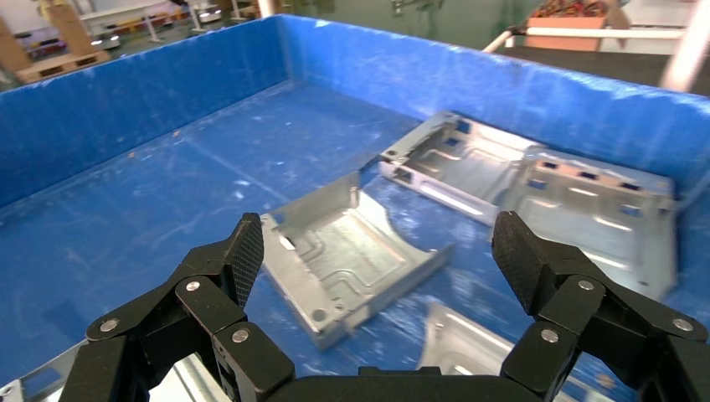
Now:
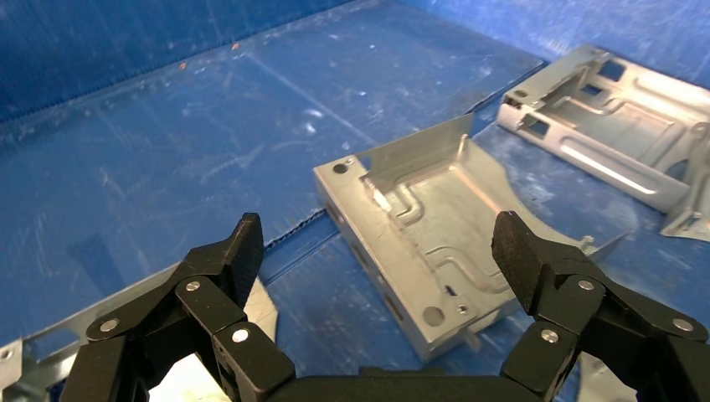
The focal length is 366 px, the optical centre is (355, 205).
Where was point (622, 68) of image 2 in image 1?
[468, 124]
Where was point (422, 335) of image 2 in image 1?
[311, 328]
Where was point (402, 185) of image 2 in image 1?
[309, 230]
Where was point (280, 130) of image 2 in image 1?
[215, 199]
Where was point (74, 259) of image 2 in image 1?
[50, 321]
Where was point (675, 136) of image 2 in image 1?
[503, 171]
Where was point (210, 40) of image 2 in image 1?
[154, 131]
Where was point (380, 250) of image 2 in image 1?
[285, 278]
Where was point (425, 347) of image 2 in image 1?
[316, 337]
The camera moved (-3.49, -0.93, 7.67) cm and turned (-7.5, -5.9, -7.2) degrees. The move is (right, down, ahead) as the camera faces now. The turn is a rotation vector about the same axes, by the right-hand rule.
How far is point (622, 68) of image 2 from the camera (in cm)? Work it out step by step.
Match in image 1: (468, 124)
Lens distortion: small
With the camera's turn undone = (468, 124) rotated by (7.5, 5.9, 7.2) degrees = (529, 86)
Disparity in x = 529 - 622 = -93 px
Pixels from centre = 529 - 355 = 174 px
Depth = (focal length * move right - pixels from centre * move ahead) / disparity = (366 * (-3.49) - 174 * 7.67) / (-93) = (-1277.34 - 1334.58) / (-93) = -2611.92 / (-93) = 28.1 cm
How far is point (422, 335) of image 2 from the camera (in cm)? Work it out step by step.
Match in image 1: (311, 328)
Lens distortion: small
With the camera's turn undone = (311, 328) rotated by (7.5, 5.9, 7.2) degrees = (338, 272)
Disparity in x = 338 - 422 = -84 px
Pixels from centre = 338 - 355 = -17 px
Depth = (focal length * move right - pixels from centre * move ahead) / disparity = (366 * (-3.49) - (-17) * 7.67) / (-84) = (-1277.34 - (-130.39)) / (-84) = -1146.95 / (-84) = 13.7 cm
